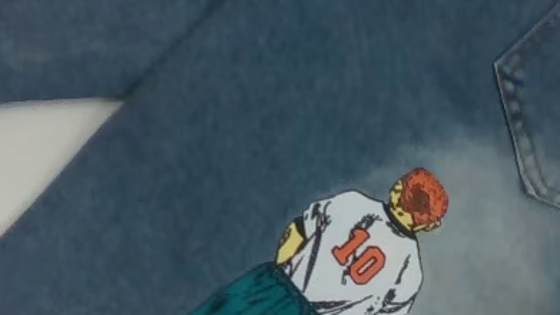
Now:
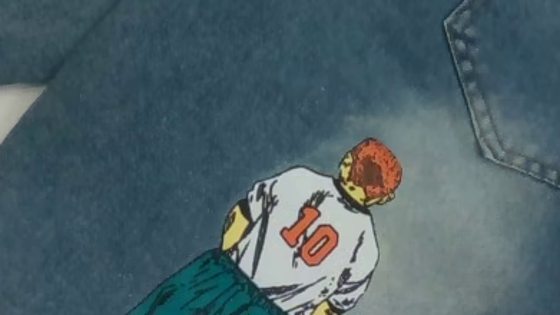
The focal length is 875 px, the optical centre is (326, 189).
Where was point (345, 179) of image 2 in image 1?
[395, 205]
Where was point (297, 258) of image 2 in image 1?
[346, 276]
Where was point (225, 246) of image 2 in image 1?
[279, 260]
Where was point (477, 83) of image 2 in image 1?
[523, 123]
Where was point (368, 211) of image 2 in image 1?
[415, 236]
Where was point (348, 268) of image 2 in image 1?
[393, 289]
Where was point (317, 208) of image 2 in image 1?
[366, 230]
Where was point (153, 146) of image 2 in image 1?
[218, 163]
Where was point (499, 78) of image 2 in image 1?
[544, 119]
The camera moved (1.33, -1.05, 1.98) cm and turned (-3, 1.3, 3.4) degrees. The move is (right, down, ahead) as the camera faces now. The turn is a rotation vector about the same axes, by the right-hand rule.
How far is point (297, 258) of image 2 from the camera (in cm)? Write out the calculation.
Match in image 1: (346, 276)
Lens distortion: small
Corrected for the turn = (346, 276) rotated by (3, -1.3, -3.4) degrees = (330, 229)
Parallax in x = 330 − 297 = 33 px
Pixels from centre = 330 − 326 = 4 px
Depth = (focal length × move right − pixels from centre × move ahead) / parallax = (875 × 1.33 − 4 × 1.98) / 33 = (1163.75 − 7.92) / 33 = 1155.83 / 33 = 35.0 cm
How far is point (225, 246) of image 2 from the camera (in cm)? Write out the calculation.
Match in image 1: (279, 260)
Lens distortion: small
Corrected for the turn = (279, 260) rotated by (3, -1.3, -3.4) degrees = (262, 217)
Parallax in x = 262 − 225 = 37 px
Pixels from centre = 262 − 326 = -64 px
Depth = (focal length × move right − pixels from centre × move ahead) / parallax = (875 × 1.33 − (-64) × 1.98) / 37 = (1163.75 − (-126.72)) / 37 = 1290.47 / 37 = 34.9 cm
